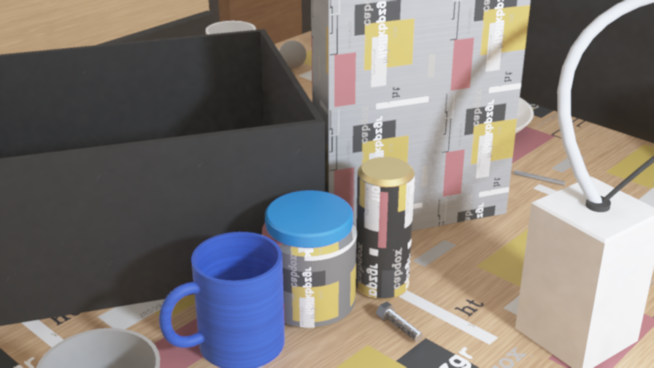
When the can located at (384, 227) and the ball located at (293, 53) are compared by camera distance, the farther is the ball.
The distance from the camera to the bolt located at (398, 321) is 83.1 centimetres.
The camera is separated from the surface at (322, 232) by 79.0 centimetres.
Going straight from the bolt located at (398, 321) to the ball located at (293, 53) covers 63.3 centimetres.
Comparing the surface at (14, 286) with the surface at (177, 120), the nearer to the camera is the surface at (14, 286).
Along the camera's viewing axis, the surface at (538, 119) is 123.2 centimetres out.
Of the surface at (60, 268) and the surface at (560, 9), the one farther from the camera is the surface at (560, 9).
